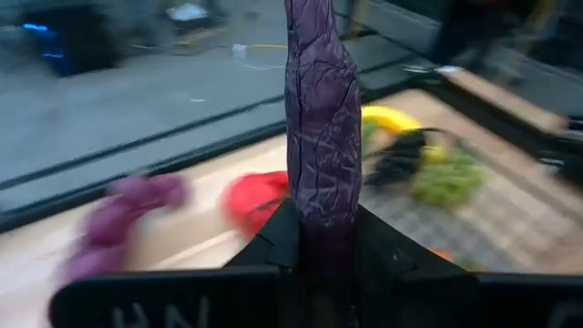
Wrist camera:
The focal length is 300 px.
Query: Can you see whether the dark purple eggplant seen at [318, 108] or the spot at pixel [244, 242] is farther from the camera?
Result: spot at pixel [244, 242]
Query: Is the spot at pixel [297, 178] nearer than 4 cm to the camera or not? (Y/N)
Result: N
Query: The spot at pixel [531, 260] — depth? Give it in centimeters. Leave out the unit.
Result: 40.6
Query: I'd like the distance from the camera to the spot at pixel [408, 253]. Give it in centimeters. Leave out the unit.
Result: 6.8
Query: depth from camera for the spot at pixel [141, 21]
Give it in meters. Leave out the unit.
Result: 2.483
